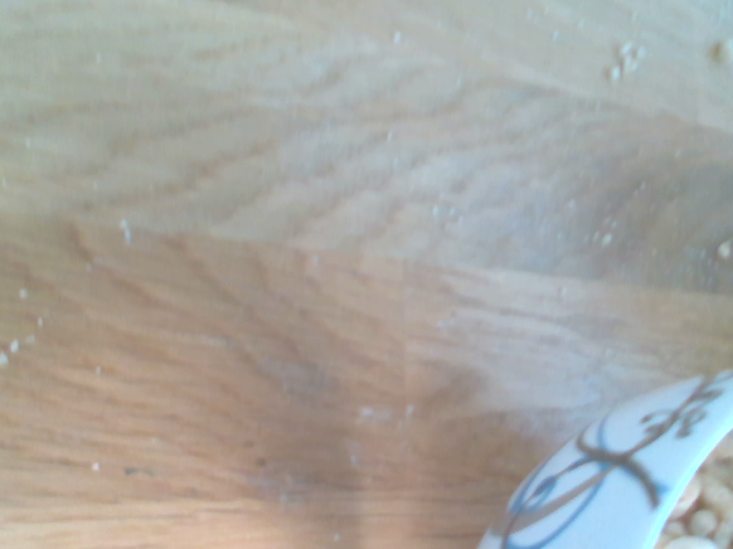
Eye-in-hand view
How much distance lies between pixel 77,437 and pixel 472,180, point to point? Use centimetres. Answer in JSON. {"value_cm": 9.8}
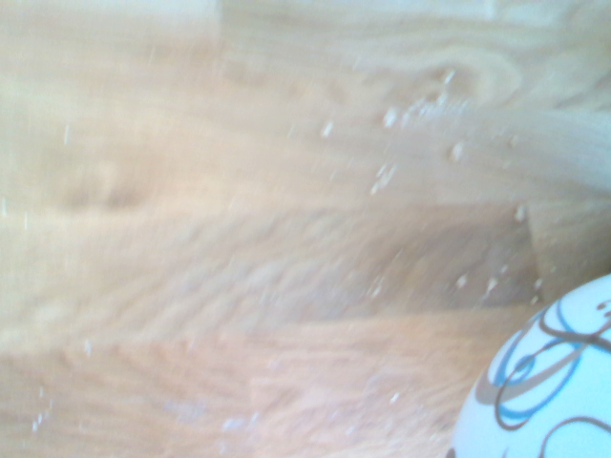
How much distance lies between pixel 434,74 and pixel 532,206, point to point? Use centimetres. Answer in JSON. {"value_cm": 7.9}
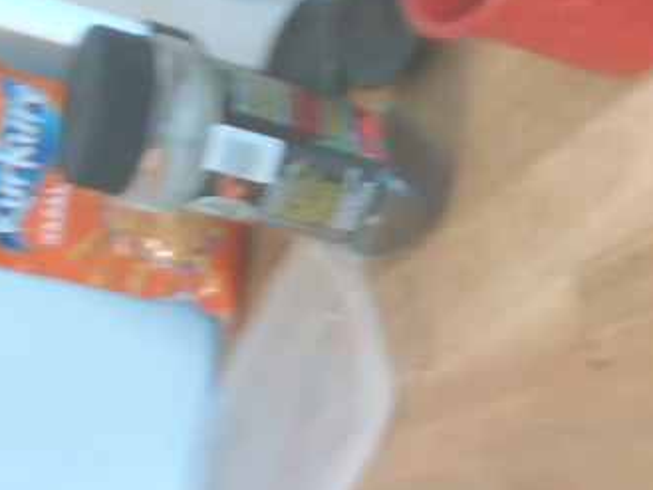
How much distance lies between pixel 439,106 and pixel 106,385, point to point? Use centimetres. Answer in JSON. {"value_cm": 27.2}
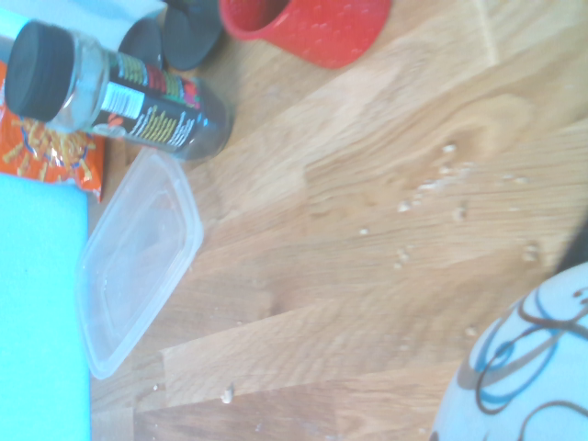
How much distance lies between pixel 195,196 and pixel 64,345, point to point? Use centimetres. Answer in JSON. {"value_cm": 22.8}
